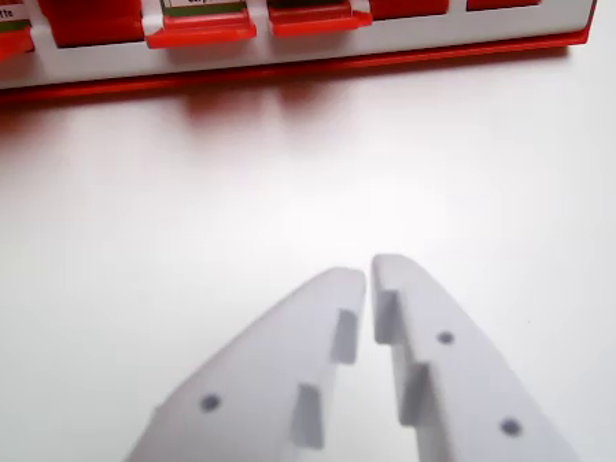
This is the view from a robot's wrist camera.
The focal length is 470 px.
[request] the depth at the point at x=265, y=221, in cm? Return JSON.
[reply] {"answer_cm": 15.4}
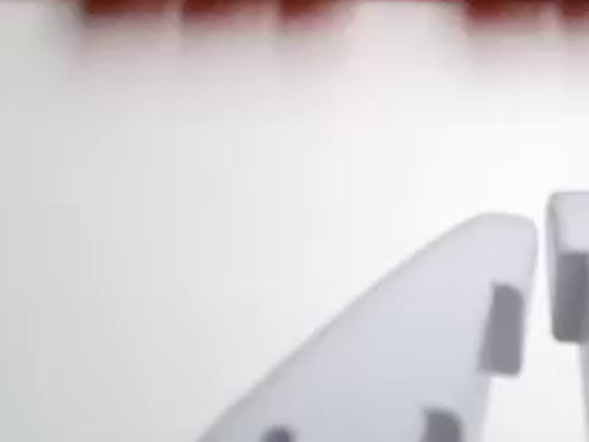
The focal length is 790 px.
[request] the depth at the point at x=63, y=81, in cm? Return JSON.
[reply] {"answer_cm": 26.8}
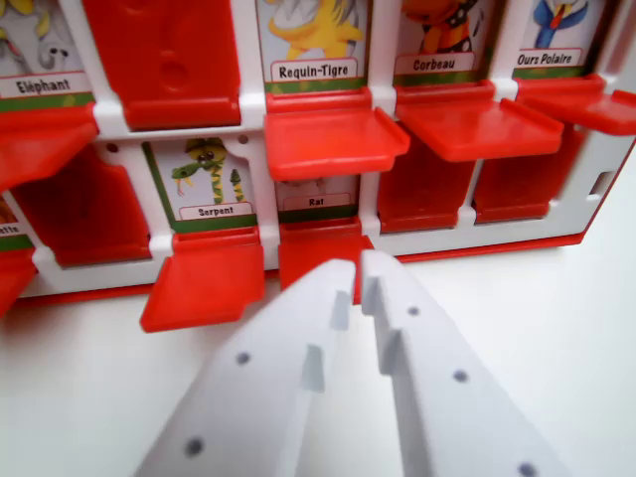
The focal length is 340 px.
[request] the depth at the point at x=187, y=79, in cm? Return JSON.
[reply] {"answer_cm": 7.5}
